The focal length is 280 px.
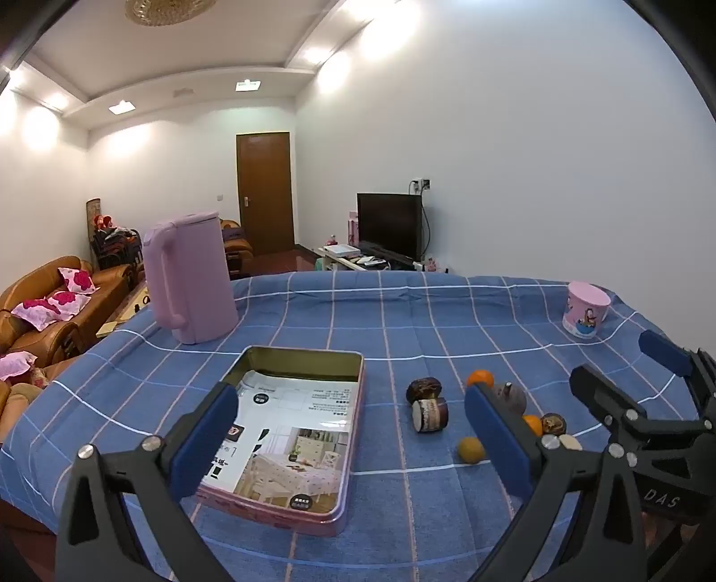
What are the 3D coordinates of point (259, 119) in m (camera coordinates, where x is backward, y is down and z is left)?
(-3.452, -2.981, 1.450)

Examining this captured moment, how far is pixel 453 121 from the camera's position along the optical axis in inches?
49.90

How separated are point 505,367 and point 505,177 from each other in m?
1.204

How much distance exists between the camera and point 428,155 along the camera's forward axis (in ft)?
5.083

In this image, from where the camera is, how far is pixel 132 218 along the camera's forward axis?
3.001 meters

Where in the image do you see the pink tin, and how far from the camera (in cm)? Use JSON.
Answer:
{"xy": [353, 448], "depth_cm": 20.4}

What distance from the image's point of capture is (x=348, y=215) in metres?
2.747

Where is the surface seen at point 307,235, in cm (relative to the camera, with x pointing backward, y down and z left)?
(-404.1, -107.9, 64.8)

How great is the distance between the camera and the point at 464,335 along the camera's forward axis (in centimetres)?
42.7

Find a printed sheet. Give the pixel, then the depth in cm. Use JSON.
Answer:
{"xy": [291, 443], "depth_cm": 24.4}

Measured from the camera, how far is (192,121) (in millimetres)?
2964

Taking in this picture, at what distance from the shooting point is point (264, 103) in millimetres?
3373

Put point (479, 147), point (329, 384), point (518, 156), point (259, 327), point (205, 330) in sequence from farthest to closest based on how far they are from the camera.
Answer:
1. point (479, 147)
2. point (518, 156)
3. point (259, 327)
4. point (205, 330)
5. point (329, 384)

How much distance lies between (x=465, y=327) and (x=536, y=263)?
3.162 ft

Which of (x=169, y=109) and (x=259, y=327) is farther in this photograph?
(x=169, y=109)

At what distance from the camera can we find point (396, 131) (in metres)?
1.758

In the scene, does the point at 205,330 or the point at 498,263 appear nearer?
the point at 205,330

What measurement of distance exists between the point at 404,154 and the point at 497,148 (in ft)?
2.689

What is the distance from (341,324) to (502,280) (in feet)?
1.148
